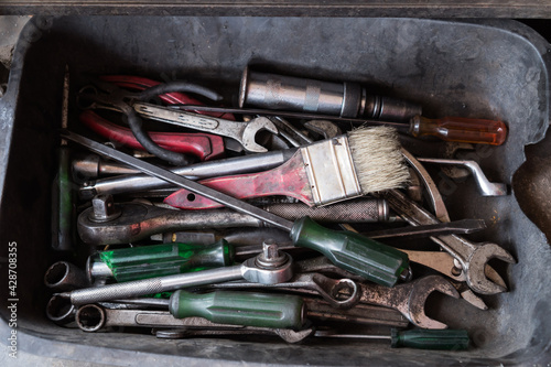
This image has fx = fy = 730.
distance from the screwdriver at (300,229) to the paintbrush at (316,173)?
0.056 meters
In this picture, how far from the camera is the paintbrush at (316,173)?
0.609 meters
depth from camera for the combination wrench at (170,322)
0.589 meters
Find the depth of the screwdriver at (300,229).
0.577 meters
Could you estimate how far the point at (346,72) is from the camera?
0.671 meters
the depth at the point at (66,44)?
0.655 meters
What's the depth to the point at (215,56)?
0.672 meters
